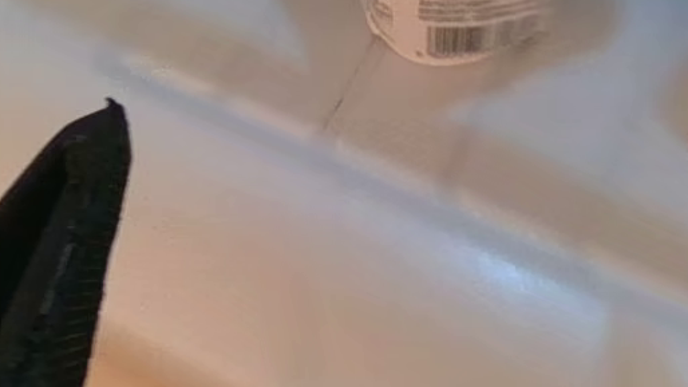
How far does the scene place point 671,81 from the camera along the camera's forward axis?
0.700ft

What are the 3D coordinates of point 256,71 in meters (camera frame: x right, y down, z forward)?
(-0.023, -0.032, 0.228)

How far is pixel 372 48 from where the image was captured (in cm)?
22.7

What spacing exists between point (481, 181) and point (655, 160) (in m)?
0.041

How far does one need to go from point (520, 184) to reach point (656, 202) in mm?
32

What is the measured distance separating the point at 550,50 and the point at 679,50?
3.1 centimetres

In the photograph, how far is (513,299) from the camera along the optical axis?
20.0 cm

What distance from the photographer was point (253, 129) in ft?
0.729

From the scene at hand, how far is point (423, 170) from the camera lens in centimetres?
21.3

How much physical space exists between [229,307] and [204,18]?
8.0cm

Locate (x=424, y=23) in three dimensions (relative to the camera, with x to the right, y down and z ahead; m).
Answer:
(0.020, -0.041, 0.211)

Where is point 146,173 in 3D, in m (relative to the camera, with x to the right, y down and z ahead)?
(-0.050, -0.005, 0.221)

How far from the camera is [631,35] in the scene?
219 mm

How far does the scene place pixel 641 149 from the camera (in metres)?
0.209

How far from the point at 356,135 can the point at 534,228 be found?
0.049 metres

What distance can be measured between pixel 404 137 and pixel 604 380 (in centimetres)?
7.3

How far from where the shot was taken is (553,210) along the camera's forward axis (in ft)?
0.677

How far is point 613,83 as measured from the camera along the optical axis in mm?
215
